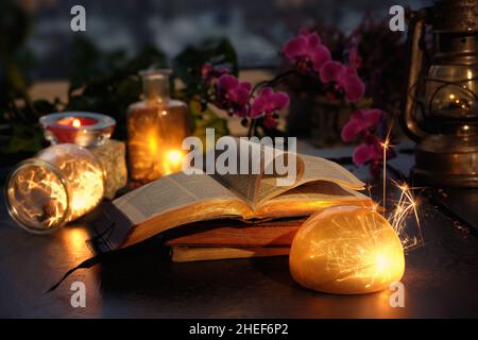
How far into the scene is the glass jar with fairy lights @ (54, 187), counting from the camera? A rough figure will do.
about 1.3 m

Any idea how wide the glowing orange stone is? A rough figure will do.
about 0.1 m

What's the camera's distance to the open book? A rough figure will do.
about 1.2 m

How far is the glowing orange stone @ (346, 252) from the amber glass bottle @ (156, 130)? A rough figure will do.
about 0.5 m

